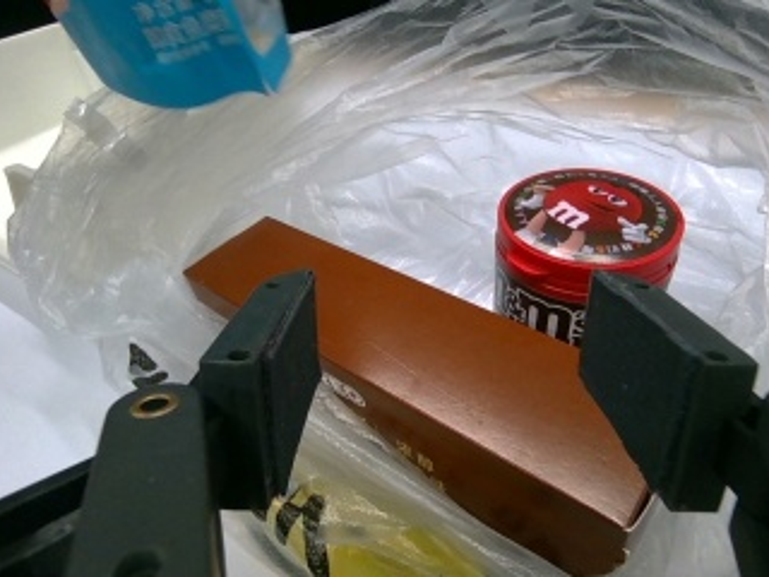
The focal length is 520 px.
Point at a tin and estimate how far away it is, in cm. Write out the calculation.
Pixel: (587, 241)
Endpoints: (496, 256), (676, 256)
Size in pixels = 676 - 496 = 180 px
Actual size ~ 6.0 cm
Depth = focal length * actual size / size in pixels = 520 * 6.0 / 180 = 17.3 cm
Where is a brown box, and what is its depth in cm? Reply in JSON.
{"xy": [426, 371], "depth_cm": 16.5}
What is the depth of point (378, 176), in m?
0.329
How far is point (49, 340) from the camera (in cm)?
27.2
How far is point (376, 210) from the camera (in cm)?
32.4
